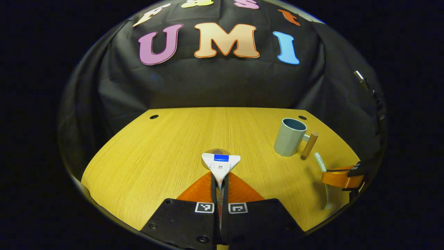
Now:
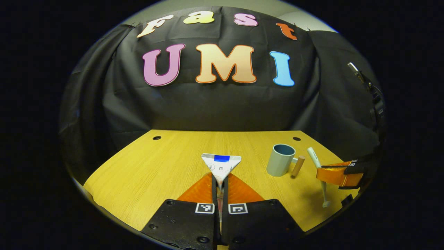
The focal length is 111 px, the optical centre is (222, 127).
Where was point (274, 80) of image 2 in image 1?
[279, 57]
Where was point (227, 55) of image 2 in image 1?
[227, 32]
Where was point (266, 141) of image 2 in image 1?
[271, 118]
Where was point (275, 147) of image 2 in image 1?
[284, 120]
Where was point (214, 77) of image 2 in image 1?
[214, 51]
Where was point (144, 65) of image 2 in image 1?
[140, 47]
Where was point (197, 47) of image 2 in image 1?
[195, 26]
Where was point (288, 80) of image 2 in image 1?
[293, 58]
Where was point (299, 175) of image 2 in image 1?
[310, 156]
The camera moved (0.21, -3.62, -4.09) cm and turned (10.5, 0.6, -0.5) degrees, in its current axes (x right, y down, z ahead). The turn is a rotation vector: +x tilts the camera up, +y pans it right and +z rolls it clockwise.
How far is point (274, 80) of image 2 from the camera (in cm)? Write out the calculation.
Same point in image 1: (279, 57)
Lens distortion: too large to triangulate
Depth ≈ 55.9 cm
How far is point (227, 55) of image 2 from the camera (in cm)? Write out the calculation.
Same point in image 1: (227, 32)
Lens distortion: too large to triangulate
Depth ≈ 50.6 cm
